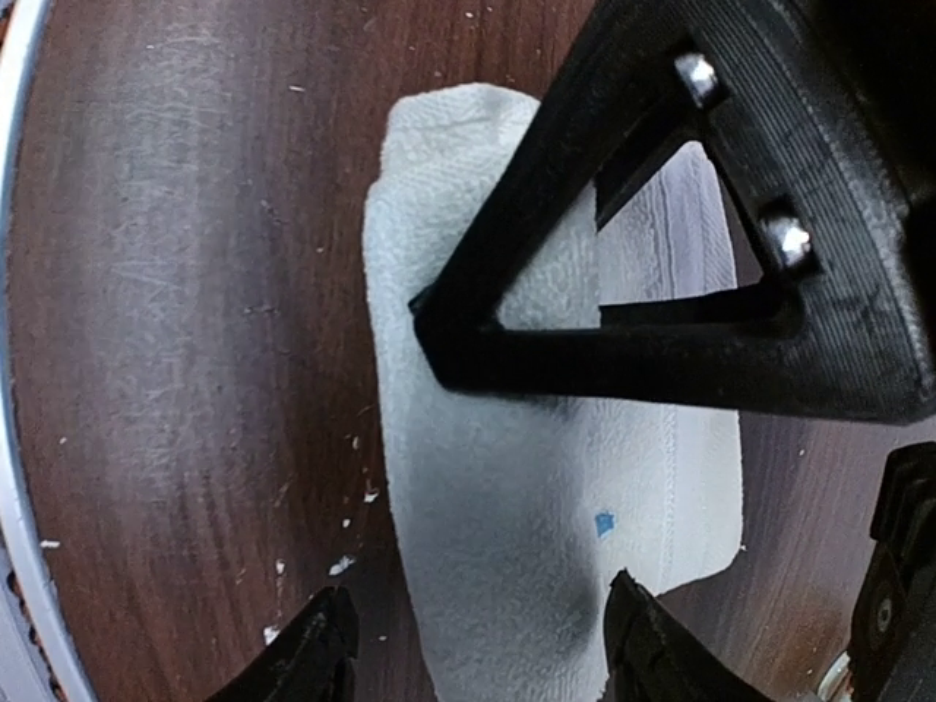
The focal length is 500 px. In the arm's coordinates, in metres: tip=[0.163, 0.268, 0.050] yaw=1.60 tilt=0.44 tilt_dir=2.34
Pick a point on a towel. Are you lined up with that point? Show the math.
Towel: at (524, 497)
Spot straight below the gripper: (483, 613)
Offset right in the picture ≈ 0.010 m
Offset up in the picture ≈ 0.025 m
Picture right, in the arm's axes = (cos(yaw), sin(yaw)) = (cos(1.60), sin(1.60)) = (-0.029, 1.000)
Picture up, in the arm's axes = (-sin(yaw), cos(yaw)) = (-1.000, -0.029)
Move = offset right × picture right + offset up × picture up = 0.010 × (-0.029, 1.000) + 0.025 × (-1.000, -0.029) = (-0.025, 0.009) m
New position = tip + move = (0.163, 0.268) + (-0.025, 0.009) = (0.138, 0.277) m
Length of the move = √((-0.025)² + 0.009²) = 0.027 m
Lined up (within 0.02 m)? 0.027 ≥ 0.02, so no
